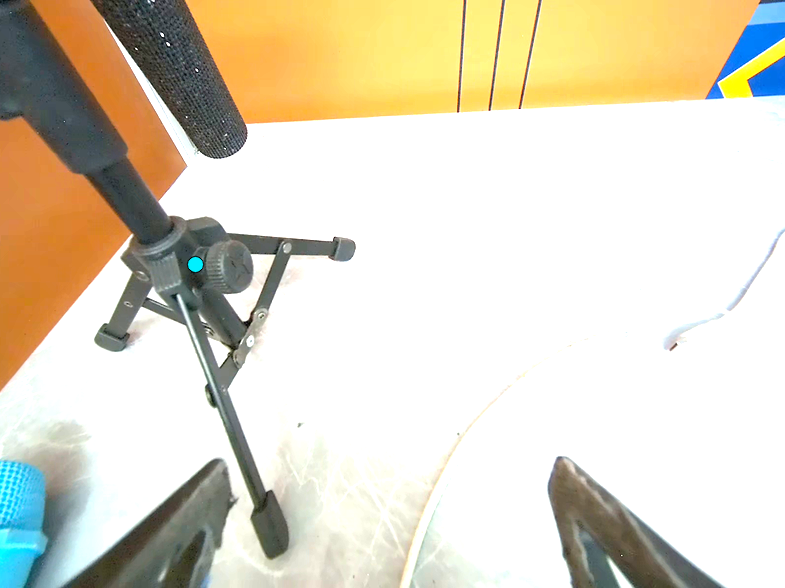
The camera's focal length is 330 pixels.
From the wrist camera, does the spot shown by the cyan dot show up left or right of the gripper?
left
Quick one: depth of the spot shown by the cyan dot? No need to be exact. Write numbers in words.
thirteen centimetres
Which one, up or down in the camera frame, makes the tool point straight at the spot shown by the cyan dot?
up
